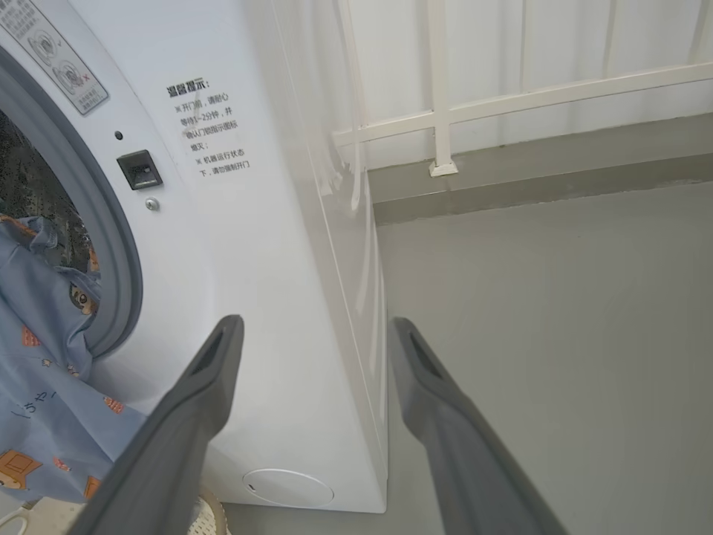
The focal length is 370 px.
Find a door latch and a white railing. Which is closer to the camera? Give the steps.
Door latch: pixel (140, 169), depth ≈ 19.8 cm
White railing: pixel (438, 111), depth ≈ 73.0 cm
Compare the depths: 19.8 < 73.0
Closer to the camera: door latch
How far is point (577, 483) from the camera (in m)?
0.370
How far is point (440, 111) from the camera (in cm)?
72.9
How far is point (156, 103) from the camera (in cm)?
15.6
